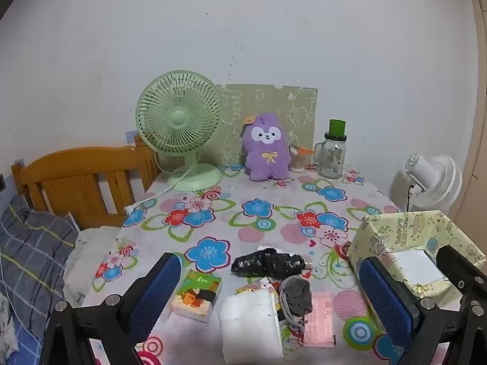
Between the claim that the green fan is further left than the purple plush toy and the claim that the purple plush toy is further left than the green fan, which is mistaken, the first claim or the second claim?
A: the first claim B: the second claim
B
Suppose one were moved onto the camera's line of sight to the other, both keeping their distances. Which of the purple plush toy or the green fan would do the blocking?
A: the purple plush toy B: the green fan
B
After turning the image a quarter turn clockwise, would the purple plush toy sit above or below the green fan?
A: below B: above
A
